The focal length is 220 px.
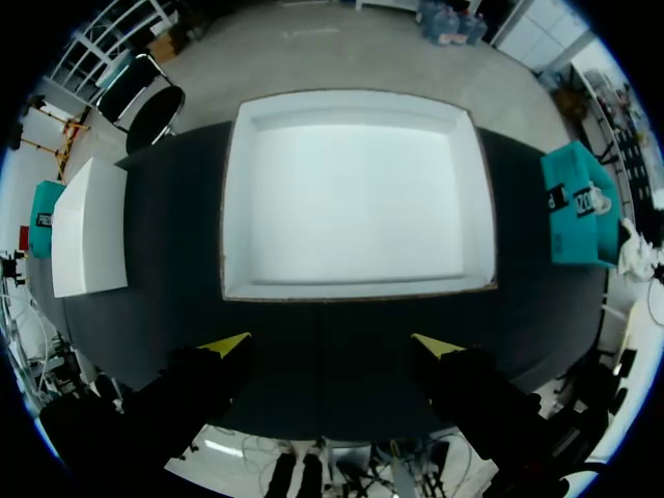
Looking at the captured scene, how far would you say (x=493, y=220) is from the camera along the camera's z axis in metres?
0.26

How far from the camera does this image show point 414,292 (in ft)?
0.85

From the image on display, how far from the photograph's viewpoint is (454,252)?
34.8 cm

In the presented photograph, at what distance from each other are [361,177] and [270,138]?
0.605ft

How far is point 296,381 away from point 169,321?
11.47 inches

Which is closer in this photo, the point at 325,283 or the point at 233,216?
the point at 233,216

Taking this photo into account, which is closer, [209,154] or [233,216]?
[233,216]

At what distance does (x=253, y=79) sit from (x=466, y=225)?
993mm

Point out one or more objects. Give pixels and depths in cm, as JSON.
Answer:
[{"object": "white box", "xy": [354, 198], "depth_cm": 34.9}]

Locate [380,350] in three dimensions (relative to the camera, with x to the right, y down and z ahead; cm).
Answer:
(8.0, 16.5, 35.0)

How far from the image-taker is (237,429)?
0.35m

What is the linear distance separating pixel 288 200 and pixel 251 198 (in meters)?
0.07

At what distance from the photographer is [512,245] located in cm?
34.9

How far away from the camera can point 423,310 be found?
13.76 inches

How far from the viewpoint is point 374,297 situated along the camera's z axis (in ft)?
0.81

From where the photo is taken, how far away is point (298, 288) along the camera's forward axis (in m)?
0.30

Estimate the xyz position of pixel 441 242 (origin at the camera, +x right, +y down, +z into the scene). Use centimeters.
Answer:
(18.6, -2.3, 34.8)
